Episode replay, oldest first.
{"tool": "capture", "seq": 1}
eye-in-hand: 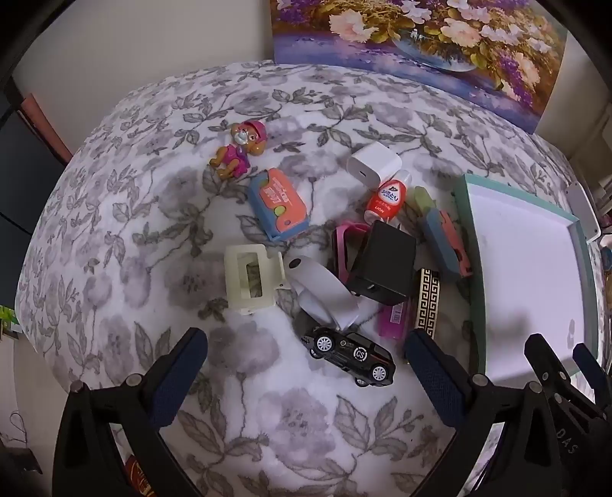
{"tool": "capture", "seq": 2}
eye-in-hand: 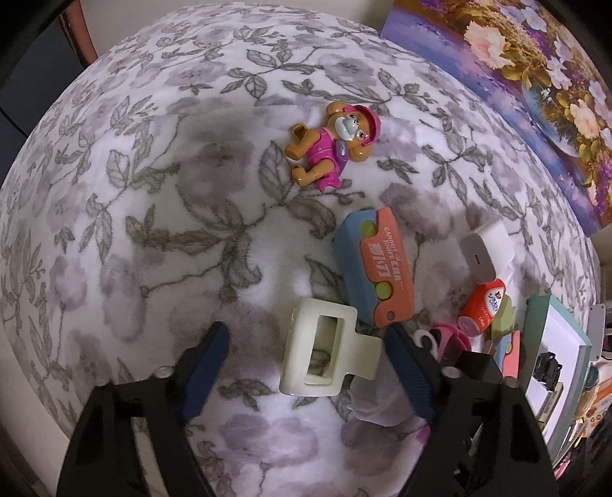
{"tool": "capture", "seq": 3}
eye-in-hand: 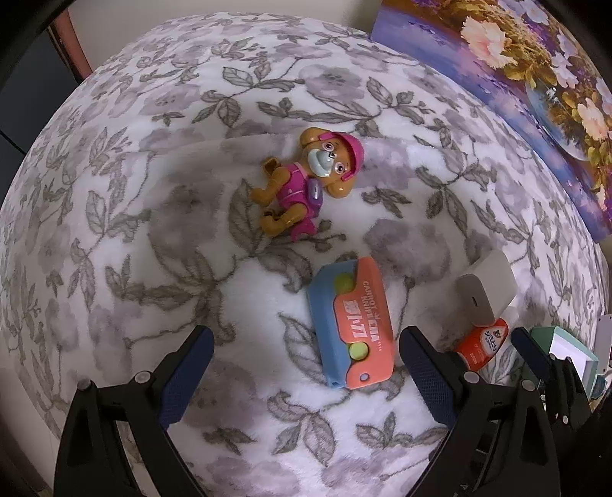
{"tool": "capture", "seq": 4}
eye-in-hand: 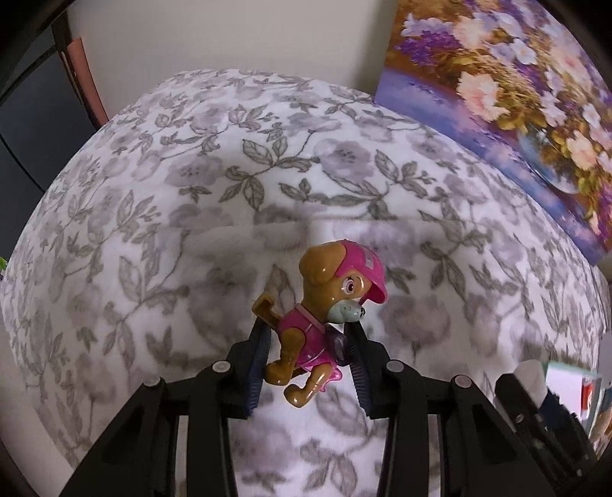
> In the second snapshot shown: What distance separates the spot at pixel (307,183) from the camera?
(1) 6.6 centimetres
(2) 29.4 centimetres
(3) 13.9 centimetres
(3) 13.9 centimetres
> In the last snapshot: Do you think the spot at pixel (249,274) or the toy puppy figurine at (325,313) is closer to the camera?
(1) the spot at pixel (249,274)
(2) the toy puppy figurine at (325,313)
(2) the toy puppy figurine at (325,313)
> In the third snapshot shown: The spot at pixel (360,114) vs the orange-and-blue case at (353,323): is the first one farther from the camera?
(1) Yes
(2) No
(1) Yes
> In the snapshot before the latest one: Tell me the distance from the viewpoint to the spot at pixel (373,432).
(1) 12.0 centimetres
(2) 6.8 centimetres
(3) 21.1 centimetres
(1) 12.0 centimetres
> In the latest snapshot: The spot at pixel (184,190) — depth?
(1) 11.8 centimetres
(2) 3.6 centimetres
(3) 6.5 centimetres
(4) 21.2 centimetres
(4) 21.2 centimetres
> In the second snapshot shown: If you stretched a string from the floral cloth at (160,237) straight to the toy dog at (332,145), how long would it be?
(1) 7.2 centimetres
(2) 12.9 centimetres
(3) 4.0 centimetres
(2) 12.9 centimetres
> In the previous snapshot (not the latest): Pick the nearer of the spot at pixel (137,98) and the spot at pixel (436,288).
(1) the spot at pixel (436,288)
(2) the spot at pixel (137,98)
(1) the spot at pixel (436,288)
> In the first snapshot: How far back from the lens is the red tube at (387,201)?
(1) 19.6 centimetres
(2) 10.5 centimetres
(1) 19.6 centimetres
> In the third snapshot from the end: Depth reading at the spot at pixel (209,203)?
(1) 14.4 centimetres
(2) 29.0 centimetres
(1) 14.4 centimetres
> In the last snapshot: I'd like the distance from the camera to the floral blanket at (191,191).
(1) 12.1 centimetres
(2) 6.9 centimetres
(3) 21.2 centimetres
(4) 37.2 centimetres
(3) 21.2 centimetres
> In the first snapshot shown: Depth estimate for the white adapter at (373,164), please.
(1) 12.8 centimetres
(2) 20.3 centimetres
(2) 20.3 centimetres
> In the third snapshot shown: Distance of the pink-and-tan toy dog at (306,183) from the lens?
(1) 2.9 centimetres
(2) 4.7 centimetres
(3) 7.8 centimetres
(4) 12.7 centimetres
(4) 12.7 centimetres
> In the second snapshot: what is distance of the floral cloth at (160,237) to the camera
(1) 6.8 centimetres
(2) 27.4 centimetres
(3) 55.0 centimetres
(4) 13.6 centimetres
(4) 13.6 centimetres
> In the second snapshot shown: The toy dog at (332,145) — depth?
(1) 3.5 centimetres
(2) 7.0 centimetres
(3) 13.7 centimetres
(3) 13.7 centimetres
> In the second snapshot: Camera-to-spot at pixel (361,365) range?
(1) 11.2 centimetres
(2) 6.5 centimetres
(1) 11.2 centimetres
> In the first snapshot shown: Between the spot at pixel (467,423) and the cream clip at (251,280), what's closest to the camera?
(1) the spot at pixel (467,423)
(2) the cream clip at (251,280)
(1) the spot at pixel (467,423)
